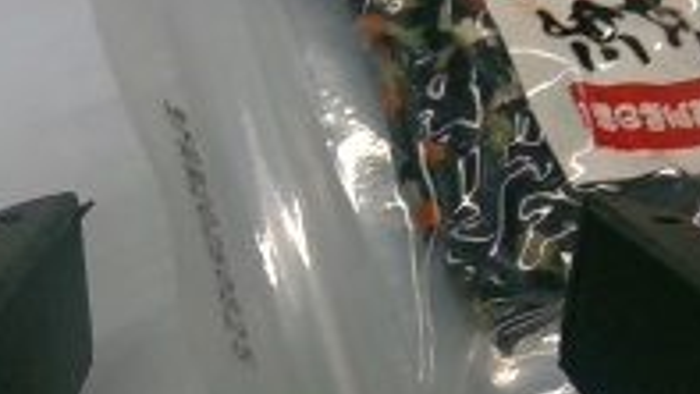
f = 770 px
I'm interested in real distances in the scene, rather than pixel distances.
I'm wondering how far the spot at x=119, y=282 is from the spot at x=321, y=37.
approx. 2.4 in
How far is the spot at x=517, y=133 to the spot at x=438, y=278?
approx. 1.1 in
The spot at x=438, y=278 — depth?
approx. 4.9 in
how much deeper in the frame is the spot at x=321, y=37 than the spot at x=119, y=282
approx. 1.3 in
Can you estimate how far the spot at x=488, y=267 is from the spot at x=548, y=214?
approx. 0.5 in
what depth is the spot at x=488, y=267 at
approx. 4.7 in
